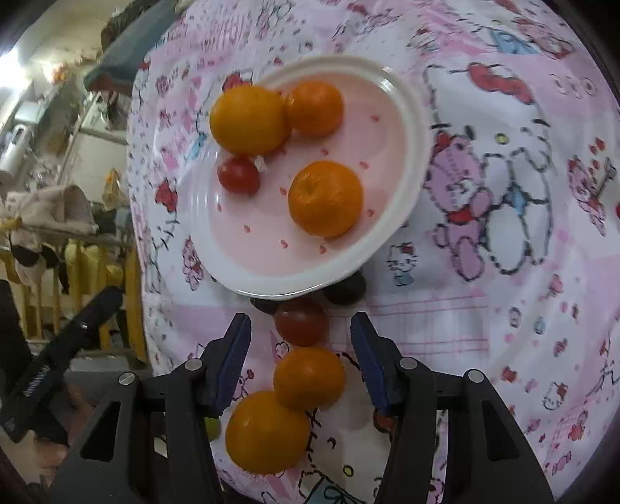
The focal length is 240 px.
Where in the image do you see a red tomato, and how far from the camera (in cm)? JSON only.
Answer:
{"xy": [238, 175], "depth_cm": 17.4}

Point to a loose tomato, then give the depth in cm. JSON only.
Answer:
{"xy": [301, 322], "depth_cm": 13.4}

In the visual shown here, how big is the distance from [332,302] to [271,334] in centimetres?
5.9

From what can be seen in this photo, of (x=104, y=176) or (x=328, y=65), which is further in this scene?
(x=104, y=176)

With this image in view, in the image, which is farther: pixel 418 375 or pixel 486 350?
pixel 486 350

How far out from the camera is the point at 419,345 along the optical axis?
0.369 ft

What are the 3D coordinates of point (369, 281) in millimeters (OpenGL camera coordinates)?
(39, -13, -132)

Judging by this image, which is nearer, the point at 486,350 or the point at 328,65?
the point at 486,350

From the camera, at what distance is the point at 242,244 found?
18.3cm

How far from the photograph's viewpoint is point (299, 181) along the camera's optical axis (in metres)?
0.13

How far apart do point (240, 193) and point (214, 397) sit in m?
0.16

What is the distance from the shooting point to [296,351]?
132 mm

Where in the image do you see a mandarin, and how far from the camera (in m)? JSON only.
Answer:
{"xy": [309, 378], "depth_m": 0.119}

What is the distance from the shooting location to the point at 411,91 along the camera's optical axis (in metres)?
0.10

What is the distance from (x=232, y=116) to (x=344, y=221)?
0.11 m

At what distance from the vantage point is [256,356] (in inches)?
6.84

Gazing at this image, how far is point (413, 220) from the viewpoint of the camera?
118 mm

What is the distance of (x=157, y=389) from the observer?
0.06m

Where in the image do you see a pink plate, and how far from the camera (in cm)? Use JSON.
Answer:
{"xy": [264, 248], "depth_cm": 17.5}

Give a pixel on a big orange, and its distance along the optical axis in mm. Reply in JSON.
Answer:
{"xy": [267, 432], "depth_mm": 114}

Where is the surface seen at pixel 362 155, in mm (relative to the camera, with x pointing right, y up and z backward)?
(42, 69, -146)

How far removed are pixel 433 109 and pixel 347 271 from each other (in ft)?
0.37
